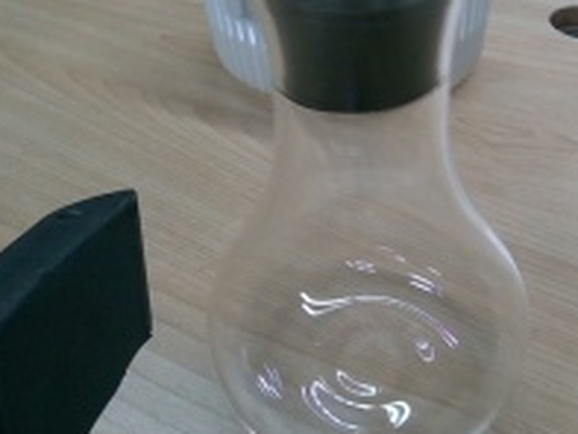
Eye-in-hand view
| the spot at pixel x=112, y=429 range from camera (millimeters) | 200 |
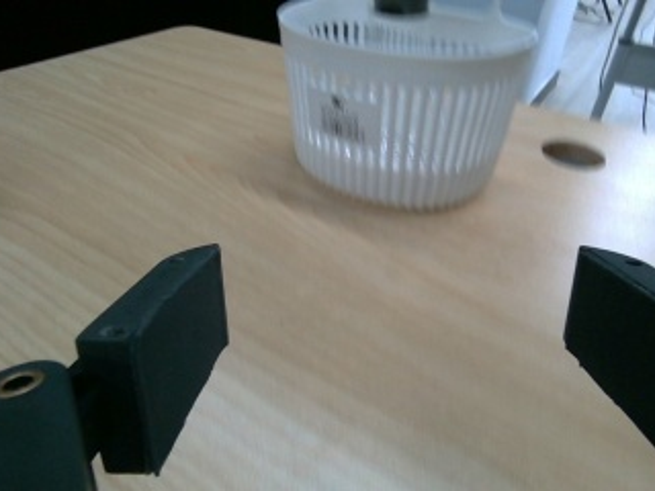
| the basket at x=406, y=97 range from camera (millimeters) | 240 |
